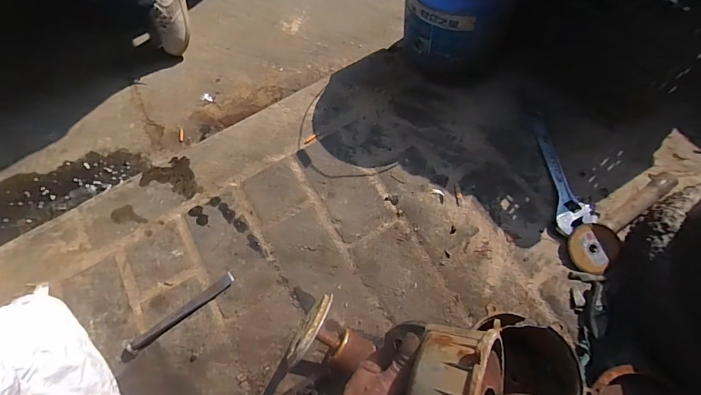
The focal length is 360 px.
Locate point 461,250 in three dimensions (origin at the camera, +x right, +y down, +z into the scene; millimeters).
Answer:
(208, 99, 681)

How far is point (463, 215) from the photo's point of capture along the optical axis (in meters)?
0.710

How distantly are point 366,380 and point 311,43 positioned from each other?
1078mm

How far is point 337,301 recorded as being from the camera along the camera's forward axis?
65.1cm

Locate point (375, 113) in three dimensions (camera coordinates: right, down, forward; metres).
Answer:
(0.058, -0.191, 0.828)

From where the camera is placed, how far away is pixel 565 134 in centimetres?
77.9

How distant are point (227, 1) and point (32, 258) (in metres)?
0.988

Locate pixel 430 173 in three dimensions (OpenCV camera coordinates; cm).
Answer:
(16.6, -5.0, 75.5)

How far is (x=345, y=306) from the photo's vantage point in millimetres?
649

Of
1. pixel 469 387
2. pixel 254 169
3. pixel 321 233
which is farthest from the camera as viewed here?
pixel 254 169

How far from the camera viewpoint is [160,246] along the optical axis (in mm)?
711

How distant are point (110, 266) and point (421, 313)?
597mm

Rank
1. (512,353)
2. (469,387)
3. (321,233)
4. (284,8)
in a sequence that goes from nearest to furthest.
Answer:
(469,387) < (512,353) < (321,233) < (284,8)

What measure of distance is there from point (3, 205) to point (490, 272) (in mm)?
1220

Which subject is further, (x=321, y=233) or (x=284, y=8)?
(x=284, y=8)

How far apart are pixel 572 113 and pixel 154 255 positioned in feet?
3.043

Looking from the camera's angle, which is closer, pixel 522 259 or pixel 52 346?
pixel 52 346

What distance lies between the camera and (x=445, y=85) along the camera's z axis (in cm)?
86.3

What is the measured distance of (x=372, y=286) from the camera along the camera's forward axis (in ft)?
2.165

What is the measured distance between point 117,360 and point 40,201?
594 millimetres

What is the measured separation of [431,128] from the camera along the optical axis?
2.624 ft

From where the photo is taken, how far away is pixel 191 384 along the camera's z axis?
0.611 meters
